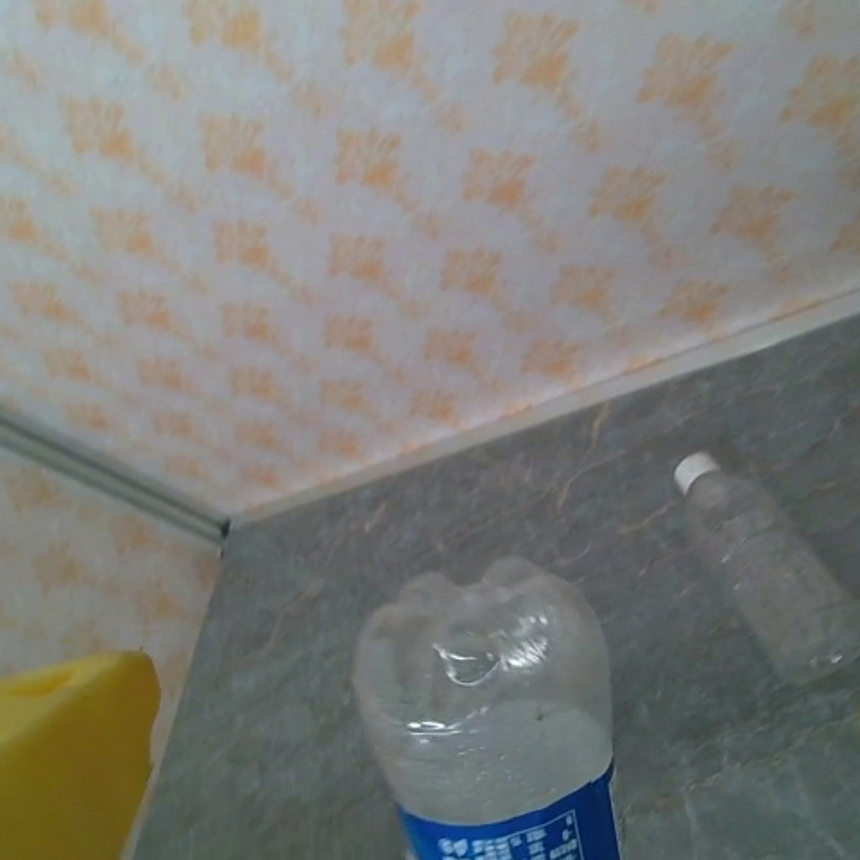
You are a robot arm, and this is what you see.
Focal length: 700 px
Q: Seen from the camera, would moving rightward make the gripper's sideways miss of the white cap at (696,464) worse? Format: JSON
A: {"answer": "no"}
Q: If you faced the camera, which of your ears, left or right, would be nearer to the bottle at (808,626)? Format: JSON
A: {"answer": "left"}
